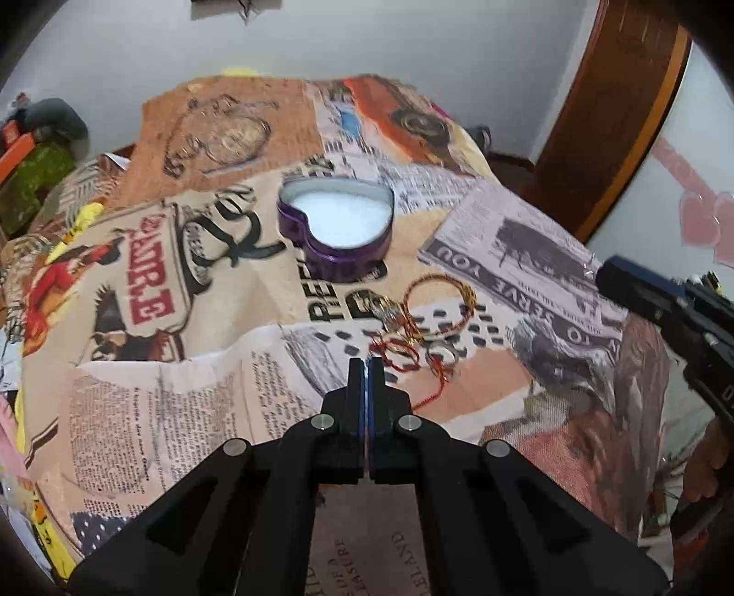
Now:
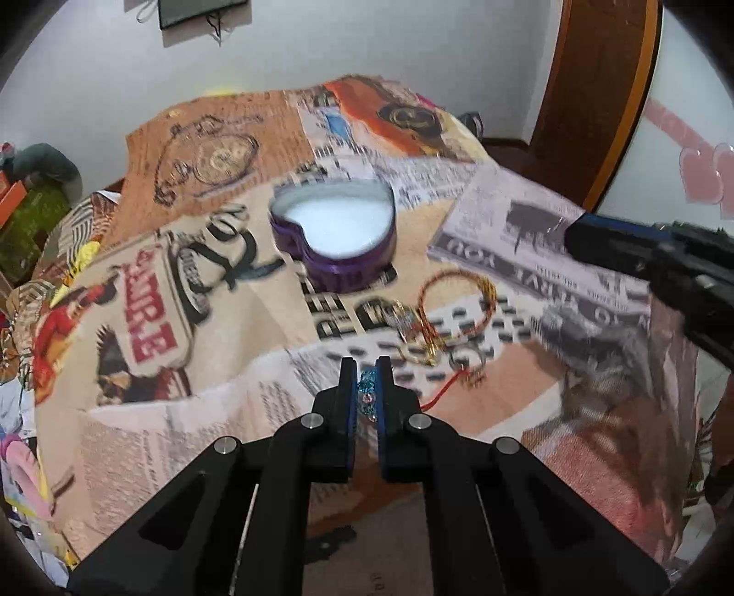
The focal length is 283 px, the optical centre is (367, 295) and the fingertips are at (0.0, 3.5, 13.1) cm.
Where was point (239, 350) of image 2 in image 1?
[235, 322]
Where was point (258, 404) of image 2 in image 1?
[248, 372]
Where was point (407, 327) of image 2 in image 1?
[390, 319]
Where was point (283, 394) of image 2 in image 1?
[272, 364]
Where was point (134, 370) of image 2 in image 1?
[131, 329]
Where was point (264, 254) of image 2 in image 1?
[268, 237]
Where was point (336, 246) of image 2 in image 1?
[336, 238]
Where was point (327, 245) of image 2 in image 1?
[328, 236]
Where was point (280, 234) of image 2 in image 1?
[285, 220]
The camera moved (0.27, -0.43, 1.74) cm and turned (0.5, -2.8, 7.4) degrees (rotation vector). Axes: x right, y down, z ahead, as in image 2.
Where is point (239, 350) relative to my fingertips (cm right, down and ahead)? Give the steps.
Match in image 1: (235, 322)
Lens distortion: small
Without the rotation = (235, 322) rotated by (-0.5, 2.8, -7.4) degrees = (256, 339)
Disparity in x = 256 - 239 = 17 px
Pixels from centre = 256 - 367 = -111 px
Depth = (focal length * move right - pixels from centre * move ahead) / disparity = (283 * 0.27 - (-111) * 1.74) / 17 = (76.41 - (-193.14)) / 17 = 269.55 / 17 = 15.9 cm
Right of the camera: about -7.8 cm
Down from the camera: about 3.4 cm
From the fingertips = (right, down, depth) - fingertips = (-7.8, 3.4, 15.9) - (0.0, 3.5, 13.1) = (-7.8, -0.1, 2.8) cm
If I closed now, would that point be between the fingertips? no
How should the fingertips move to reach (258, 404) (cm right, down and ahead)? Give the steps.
Match in image 1: (248, 372)
Lens distortion: too large to triangulate
Estimated depth: about 13.1 cm
Right of the camera: about -5.7 cm
Down from the camera: about 5.7 cm
From the fingertips = (right, down, depth) - fingertips = (-5.7, 5.7, 13.1) - (0.0, 3.5, 13.1) = (-5.7, 2.2, 0.0) cm
If I closed now, would that point be between the fingertips? no
